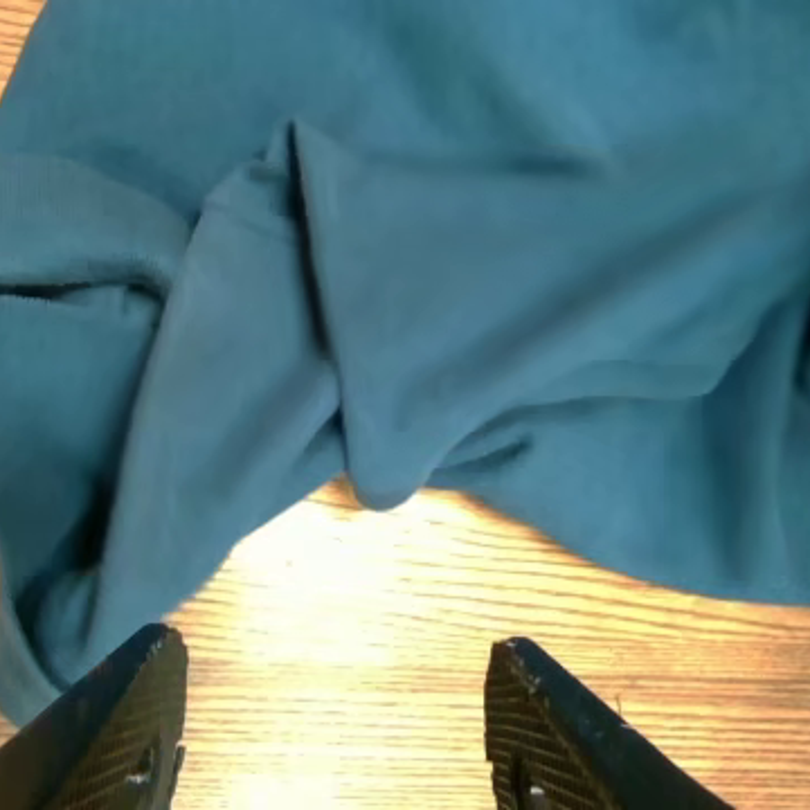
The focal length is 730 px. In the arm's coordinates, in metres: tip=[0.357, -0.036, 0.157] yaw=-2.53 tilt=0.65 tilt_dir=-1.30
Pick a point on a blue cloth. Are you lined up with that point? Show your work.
Blue cloth: at (401, 244)
Spot straight below the gripper: (220, 573)
Gap right in the image: about 0.061 m
Gap up in the image: about 0.120 m
Image right, in the arm's axes = (cos(yaw), sin(yaw)) = (cos(-2.53), sin(-2.53)) = (-0.819, -0.574)
Image up, in the arm's axes = (-sin(yaw), cos(yaw)) = (0.574, -0.819)
Move = gap right * image right + gap up * image up = 0.061 * (-0.819, -0.574) + 0.120 * (0.574, -0.819) = (0.019, -0.133) m
Goal = tip + move = (0.357, -0.036) + (0.019, -0.133) = (0.376, -0.169) m
Distance to move = sqrt(0.019^2 + (-0.133)^2) = 0.134 m
Lined up (within 0.02 m)? 0.134 >= 0.02, so no
